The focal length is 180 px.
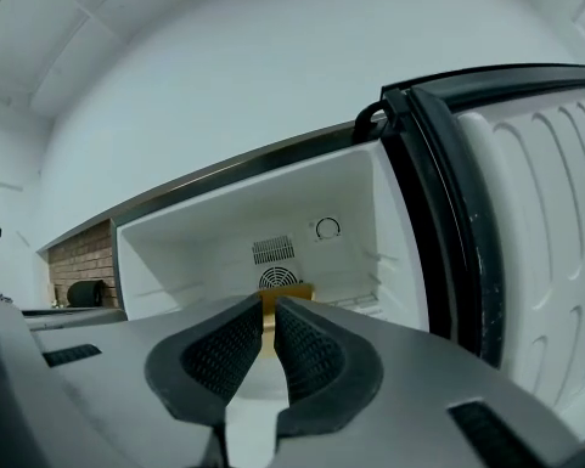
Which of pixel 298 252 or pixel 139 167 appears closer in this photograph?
pixel 298 252

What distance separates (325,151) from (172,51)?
121.2 centimetres

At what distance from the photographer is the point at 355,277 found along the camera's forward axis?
363 mm

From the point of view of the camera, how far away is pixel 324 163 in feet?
0.56

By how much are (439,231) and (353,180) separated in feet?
0.34

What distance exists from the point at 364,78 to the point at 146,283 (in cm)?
79.7

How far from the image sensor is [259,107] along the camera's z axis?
0.51 metres

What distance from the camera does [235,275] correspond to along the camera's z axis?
0.41m

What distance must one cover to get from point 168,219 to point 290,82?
1.937ft

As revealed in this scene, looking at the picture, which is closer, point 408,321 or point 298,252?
point 408,321

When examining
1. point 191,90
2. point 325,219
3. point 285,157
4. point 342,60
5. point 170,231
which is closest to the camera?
point 285,157

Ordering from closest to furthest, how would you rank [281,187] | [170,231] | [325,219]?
1. [281,187]
2. [170,231]
3. [325,219]

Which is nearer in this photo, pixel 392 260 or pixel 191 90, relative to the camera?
pixel 392 260

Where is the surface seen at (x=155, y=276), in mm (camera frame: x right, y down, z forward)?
(-242, 84, 278)

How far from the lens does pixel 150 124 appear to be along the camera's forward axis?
1.920 feet

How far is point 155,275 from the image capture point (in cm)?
27.9

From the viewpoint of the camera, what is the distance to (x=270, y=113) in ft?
1.66

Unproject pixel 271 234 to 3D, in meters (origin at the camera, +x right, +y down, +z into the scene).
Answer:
(-0.044, 0.000, 0.397)

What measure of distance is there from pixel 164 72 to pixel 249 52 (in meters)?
0.50

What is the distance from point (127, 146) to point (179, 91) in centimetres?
36.9

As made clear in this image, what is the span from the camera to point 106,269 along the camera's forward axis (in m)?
0.78

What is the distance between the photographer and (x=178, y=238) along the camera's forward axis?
0.33 meters

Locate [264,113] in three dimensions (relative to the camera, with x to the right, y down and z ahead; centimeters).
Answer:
(-8.3, -38.4, 50.9)
